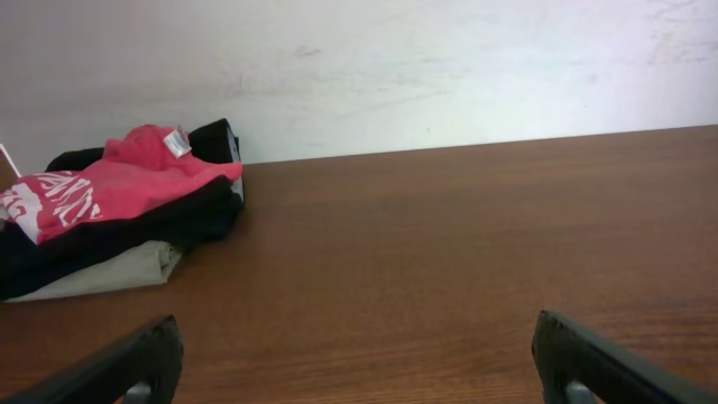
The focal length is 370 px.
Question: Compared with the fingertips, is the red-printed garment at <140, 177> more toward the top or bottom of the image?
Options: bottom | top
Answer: top

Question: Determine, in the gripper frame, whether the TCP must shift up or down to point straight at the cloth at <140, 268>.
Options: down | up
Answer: down

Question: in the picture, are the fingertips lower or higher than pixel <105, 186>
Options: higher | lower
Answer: lower

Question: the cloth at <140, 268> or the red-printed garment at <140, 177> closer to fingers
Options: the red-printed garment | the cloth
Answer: the cloth

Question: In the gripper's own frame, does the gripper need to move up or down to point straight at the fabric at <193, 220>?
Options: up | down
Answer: down

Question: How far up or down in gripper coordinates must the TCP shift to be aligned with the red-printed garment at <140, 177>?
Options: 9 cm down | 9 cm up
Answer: 9 cm down

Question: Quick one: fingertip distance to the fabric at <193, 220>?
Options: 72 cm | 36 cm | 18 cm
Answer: 36 cm

